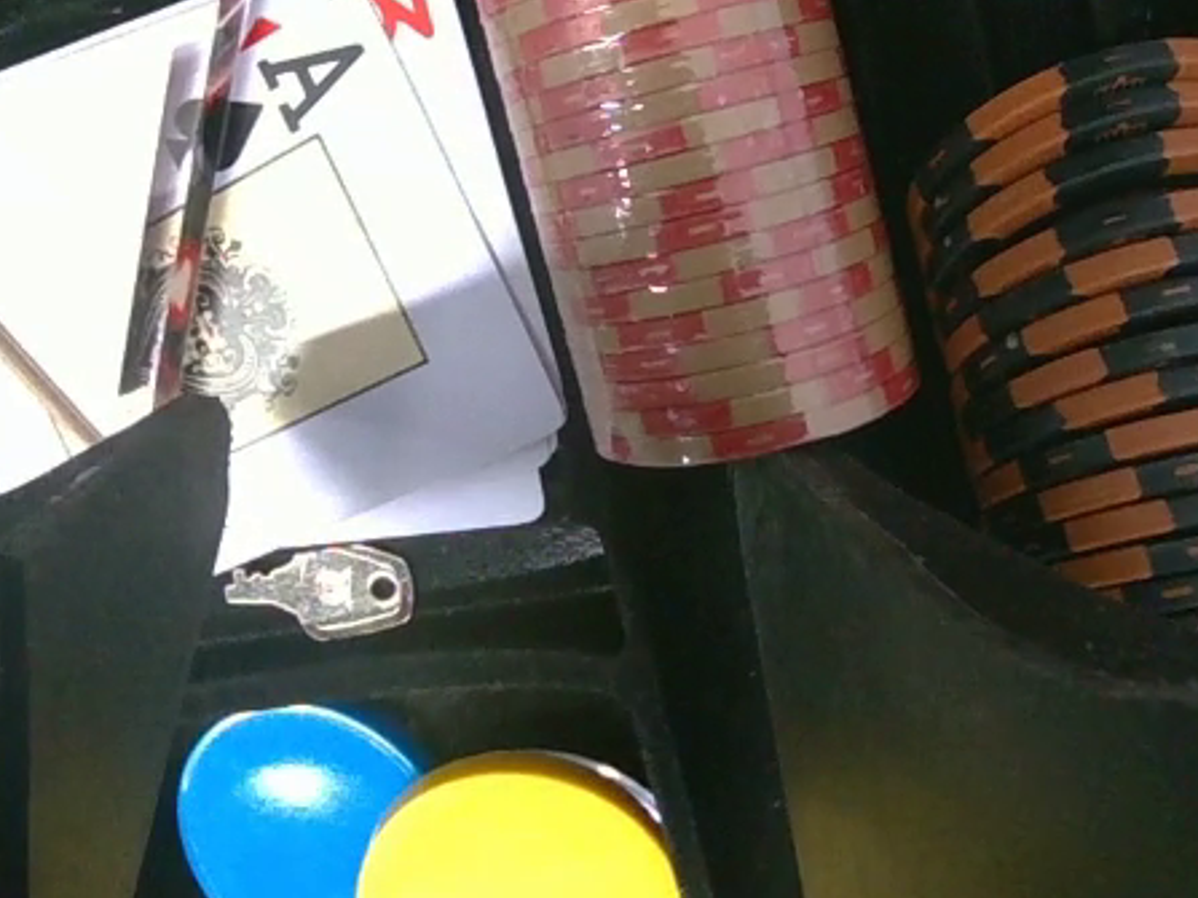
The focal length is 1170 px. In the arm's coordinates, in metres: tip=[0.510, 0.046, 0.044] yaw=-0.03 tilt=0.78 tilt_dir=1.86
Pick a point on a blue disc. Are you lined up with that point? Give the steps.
Blue disc: pixel (296, 776)
Where the gripper would land if it went straight down: (483, 415)
Error right in the image ≈ -0.038 m
Error up in the image ≈ -0.066 m
Image right, in the arm's axes = (cos(yaw), sin(yaw)) = (cos(-0.03), sin(-0.03)) = (1.000, -0.030)
Image up, in the arm's axes = (-sin(yaw), cos(yaw)) = (0.030, 1.000)
Move = error right · image right + error up · image up = -0.038 · (1.000, -0.030) + (-0.066) · (0.030, 1.000) = (-0.040, -0.065) m
Target = tip + move = (0.510, 0.046) + (-0.040, -0.065) = (0.470, -0.019) m
Distance to move = √((-0.040)² + (-0.065)²) = 0.076 m
Lined up (within 0.02 m)? 0.076 ≥ 0.02, so no
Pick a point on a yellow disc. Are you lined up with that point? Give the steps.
Yellow disc: pixel (518, 843)
Where the gripper would land if it went straight down: (483, 415)
Error right in the image ≈ 0.002 m
Error up in the image ≈ -0.065 m
Image right, in the arm's axes = (cos(yaw), sin(yaw)) = (cos(-0.03), sin(-0.03)) = (1.000, -0.030)
Image up, in the arm's axes = (-sin(yaw), cos(yaw)) = (0.030, 1.000)
Move = error right · image right + error up · image up = 0.002 · (1.000, -0.030) + (-0.065) · (0.030, 1.000) = (0.000, -0.065) m
Target = tip + move = (0.510, 0.046) + (0.000, -0.065) = (0.510, -0.019) m
Distance to move = √(0.000² + (-0.065)²) = 0.065 m
Lined up (within 0.02 m)? 0.065 ≥ 0.02, so no
